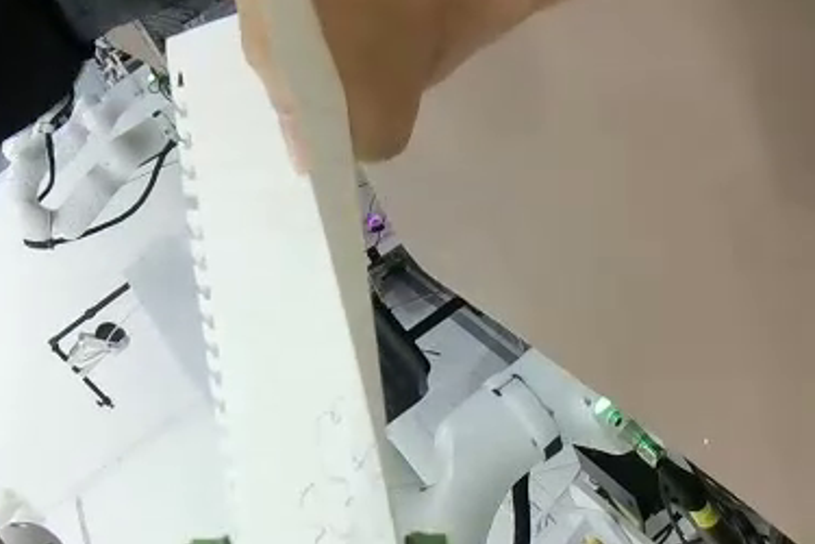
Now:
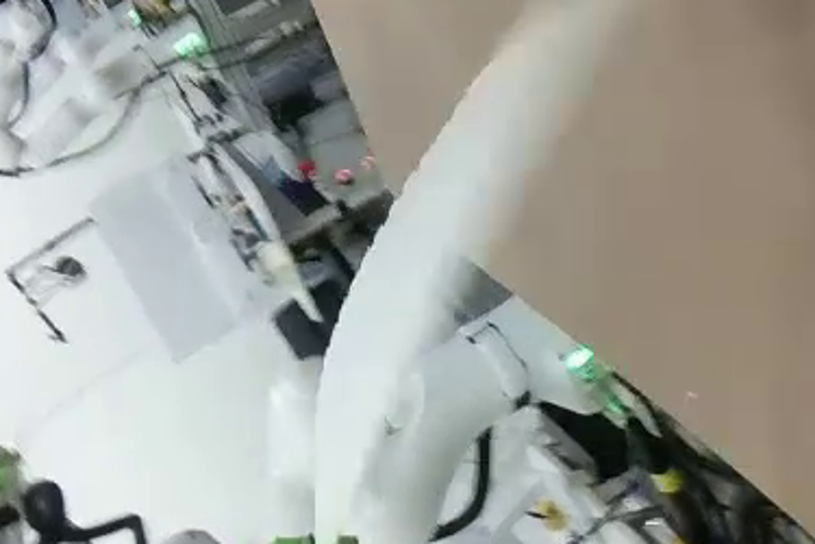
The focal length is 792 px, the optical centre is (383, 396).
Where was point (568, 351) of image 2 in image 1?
[591, 397]
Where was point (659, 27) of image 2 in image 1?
[631, 85]
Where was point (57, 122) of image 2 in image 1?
[84, 192]
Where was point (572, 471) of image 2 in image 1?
[615, 508]
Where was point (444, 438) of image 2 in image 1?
[477, 492]
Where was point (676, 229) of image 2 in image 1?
[675, 282]
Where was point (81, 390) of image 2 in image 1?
[131, 453]
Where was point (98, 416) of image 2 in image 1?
[150, 478]
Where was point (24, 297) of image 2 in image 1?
[68, 365]
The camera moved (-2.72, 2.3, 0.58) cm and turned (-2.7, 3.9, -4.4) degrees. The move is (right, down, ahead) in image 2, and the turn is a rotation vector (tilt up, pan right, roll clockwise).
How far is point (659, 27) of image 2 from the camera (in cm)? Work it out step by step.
Match in image 1: (631, 85)
Lens distortion: too large to triangulate
Depth ≈ 33.3 cm
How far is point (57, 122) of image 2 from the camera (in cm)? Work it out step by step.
Match in image 1: (84, 192)
Lens distortion: too large to triangulate
Depth ≈ 208.7 cm
